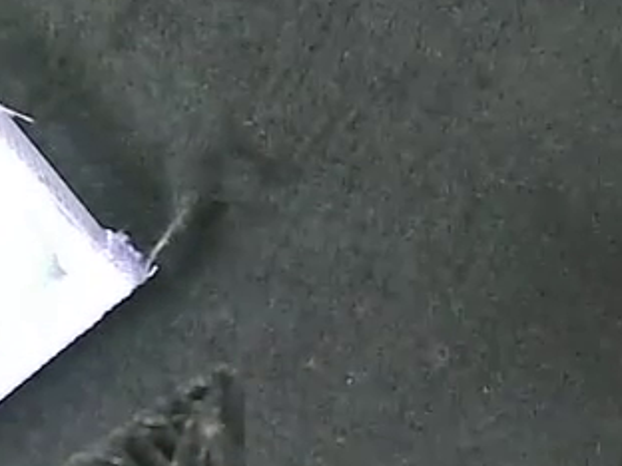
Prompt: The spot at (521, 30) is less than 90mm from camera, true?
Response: nope

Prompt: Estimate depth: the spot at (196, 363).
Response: 21.9cm

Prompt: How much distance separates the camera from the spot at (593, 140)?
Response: 20.7cm

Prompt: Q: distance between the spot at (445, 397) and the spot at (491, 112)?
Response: 7.0cm

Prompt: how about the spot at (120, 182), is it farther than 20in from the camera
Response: nope

